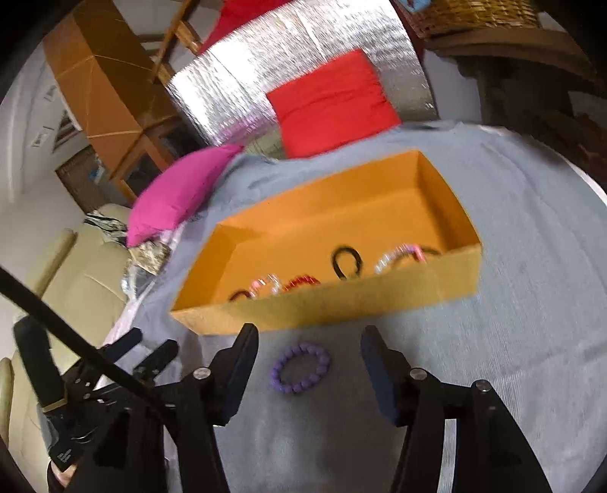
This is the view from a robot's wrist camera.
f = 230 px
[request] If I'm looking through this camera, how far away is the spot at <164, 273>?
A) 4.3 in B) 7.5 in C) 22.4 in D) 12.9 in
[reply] C
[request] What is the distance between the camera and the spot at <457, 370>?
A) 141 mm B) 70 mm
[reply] A
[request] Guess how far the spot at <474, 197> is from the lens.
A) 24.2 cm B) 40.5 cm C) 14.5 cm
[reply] A
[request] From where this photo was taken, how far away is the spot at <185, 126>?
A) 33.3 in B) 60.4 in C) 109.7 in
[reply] A
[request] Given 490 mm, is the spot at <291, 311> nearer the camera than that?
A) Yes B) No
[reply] A
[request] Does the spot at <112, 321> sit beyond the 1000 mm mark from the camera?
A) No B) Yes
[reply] A
